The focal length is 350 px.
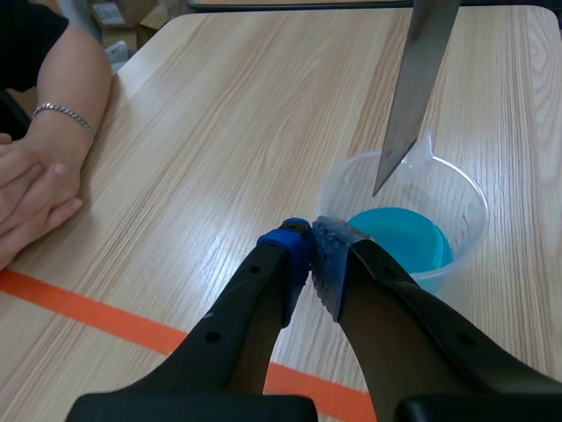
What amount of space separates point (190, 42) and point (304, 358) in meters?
0.522

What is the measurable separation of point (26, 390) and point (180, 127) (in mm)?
300

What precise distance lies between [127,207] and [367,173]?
0.250m

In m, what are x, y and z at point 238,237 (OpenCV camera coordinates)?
(-0.040, 0.018, 0.308)

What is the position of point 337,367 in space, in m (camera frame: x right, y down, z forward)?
(0.036, 0.100, 0.230)

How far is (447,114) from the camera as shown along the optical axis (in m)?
0.358

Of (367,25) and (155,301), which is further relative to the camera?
(367,25)

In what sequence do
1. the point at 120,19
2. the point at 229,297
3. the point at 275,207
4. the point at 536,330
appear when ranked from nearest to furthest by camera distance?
the point at 229,297
the point at 536,330
the point at 275,207
the point at 120,19

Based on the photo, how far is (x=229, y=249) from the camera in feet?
0.992

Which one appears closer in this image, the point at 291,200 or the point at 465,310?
the point at 465,310

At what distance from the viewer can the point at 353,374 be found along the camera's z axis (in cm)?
22.5

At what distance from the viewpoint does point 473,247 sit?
0.176 m

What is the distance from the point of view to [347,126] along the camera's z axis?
373mm

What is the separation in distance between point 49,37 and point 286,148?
1.244ft

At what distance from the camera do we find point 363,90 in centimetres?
40.7

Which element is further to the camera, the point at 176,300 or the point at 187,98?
the point at 187,98

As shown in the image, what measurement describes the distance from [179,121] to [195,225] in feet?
0.561

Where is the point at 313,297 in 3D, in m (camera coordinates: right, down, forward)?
(0.022, 0.060, 0.262)

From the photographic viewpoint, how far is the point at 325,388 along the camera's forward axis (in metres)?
0.223

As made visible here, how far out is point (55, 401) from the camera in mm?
248

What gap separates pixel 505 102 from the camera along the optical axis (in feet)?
1.167

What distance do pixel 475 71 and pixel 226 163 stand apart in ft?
0.993

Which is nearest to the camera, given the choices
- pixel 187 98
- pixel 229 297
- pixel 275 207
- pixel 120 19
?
pixel 229 297
